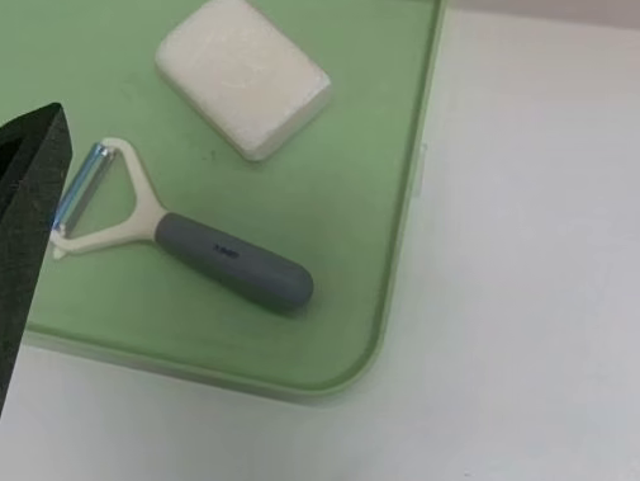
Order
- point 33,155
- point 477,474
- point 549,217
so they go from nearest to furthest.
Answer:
point 33,155, point 477,474, point 549,217

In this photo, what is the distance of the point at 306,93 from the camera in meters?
0.420

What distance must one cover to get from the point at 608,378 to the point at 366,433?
4.55 inches

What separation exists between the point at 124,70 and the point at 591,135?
0.853ft

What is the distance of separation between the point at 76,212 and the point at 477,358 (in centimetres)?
22.1

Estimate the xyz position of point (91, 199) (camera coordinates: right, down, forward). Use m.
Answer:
(-0.123, -0.023, 0.444)

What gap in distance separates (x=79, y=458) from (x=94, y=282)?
0.087 metres

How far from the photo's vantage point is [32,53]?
474 mm

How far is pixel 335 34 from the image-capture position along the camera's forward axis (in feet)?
1.500

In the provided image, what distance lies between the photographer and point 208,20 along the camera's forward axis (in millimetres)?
438

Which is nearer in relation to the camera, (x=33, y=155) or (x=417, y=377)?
(x=33, y=155)

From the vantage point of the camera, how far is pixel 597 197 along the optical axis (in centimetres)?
41.8

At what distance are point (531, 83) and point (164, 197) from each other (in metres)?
0.207

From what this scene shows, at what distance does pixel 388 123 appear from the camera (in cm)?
43.8

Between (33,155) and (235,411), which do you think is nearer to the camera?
(33,155)

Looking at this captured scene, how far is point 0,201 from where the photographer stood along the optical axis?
9.6 cm

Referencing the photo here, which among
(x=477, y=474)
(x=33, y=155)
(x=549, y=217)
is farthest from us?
(x=549, y=217)

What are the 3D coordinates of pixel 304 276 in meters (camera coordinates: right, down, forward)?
(-0.007, 0.016, 0.402)

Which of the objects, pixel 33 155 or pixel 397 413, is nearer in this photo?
pixel 33 155

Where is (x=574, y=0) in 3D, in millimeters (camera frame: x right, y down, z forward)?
(143, -134, 451)

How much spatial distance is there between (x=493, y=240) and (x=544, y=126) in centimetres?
6.9

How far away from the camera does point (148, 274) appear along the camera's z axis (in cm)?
42.7

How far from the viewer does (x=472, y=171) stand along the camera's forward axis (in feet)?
1.404
